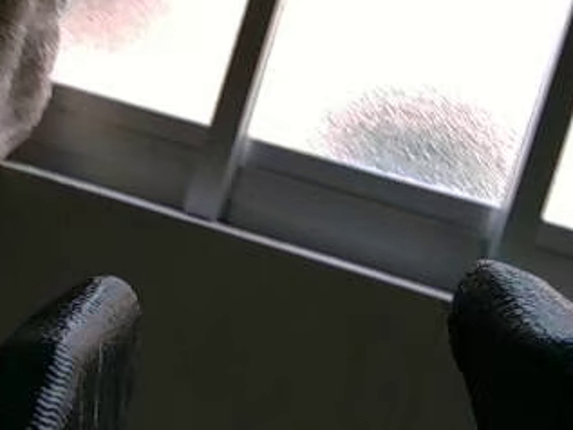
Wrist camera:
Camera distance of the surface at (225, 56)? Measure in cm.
48.6 cm.
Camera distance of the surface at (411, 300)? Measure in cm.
36.5 cm.
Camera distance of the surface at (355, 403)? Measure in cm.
35.9 cm.
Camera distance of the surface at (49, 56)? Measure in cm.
42.6 cm.
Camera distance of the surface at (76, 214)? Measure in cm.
38.2 cm.
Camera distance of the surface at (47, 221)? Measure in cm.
38.2 cm.
